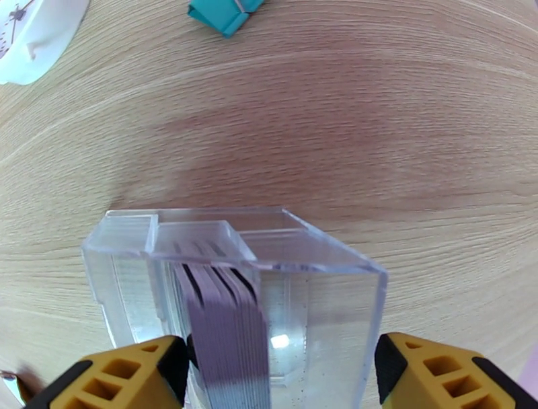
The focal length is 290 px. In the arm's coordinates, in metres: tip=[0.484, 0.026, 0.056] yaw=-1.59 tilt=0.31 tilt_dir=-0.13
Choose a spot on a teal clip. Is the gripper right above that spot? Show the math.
Teal clip: pixel (225, 11)
Where the gripper would land: (279, 296)
Gap right in the image ≈ -0.024 m
Gap up in the image ≈ 0.133 m
Image right, in the arm's axes = (cos(yaw), sin(yaw)) = (cos(-1.59), sin(-1.59)) = (-0.019, -1.000)
Image up, in the arm's axes = (-sin(yaw), cos(yaw)) = (1.000, -0.019)
Move = gap right × image right + gap up × image up = -0.024 × (-0.019, -1.000) + 0.133 × (1.000, -0.019) = (0.133, 0.021) m
New position = tip + move = (0.484, 0.026) + (0.133, 0.021) = (0.617, 0.047) m
Length of the move = √(0.133² + 0.021²) = 0.135 m
Lined up (within 0.02 m)? 0.135 ≥ 0.02, so no
